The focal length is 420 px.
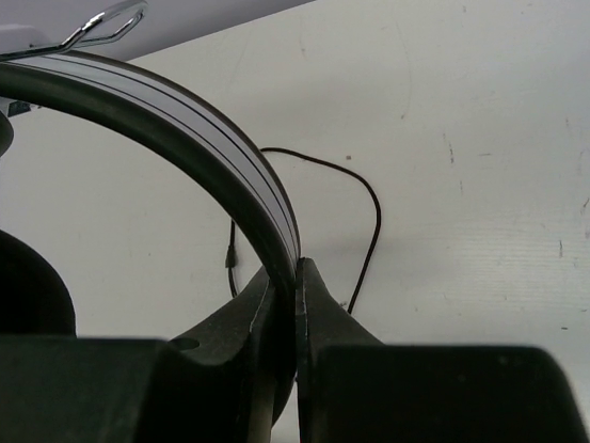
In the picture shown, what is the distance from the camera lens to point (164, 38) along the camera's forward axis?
642 millimetres

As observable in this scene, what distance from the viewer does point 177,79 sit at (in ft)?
2.065

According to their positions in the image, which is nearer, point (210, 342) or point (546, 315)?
point (210, 342)

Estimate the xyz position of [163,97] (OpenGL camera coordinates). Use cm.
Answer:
(-3.3, 3.2, -10.7)

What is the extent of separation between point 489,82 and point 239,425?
445mm

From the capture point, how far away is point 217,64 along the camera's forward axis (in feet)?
1.959

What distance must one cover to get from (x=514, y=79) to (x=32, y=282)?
0.435 metres

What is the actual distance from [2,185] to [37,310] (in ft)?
2.596

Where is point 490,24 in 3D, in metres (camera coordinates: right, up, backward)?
(0.204, 0.207, -0.427)

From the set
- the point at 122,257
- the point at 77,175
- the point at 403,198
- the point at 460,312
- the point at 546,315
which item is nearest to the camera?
the point at 546,315

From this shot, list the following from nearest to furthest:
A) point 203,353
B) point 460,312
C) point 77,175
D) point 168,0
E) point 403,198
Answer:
point 203,353 → point 460,312 → point 403,198 → point 168,0 → point 77,175

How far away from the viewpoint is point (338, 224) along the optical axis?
1.533ft

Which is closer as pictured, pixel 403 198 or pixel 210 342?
pixel 210 342

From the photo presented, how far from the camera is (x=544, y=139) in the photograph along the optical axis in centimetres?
38.4

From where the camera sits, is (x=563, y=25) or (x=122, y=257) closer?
(x=563, y=25)

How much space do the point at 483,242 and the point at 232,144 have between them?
346mm

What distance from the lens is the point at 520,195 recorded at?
38.6cm

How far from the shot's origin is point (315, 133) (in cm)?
50.2

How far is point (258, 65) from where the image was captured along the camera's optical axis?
22.09 inches

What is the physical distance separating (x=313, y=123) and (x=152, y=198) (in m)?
0.265

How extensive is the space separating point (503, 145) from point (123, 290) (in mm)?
524

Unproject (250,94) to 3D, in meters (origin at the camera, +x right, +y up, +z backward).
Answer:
(-0.059, 0.169, -0.559)

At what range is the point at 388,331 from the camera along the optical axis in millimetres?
421
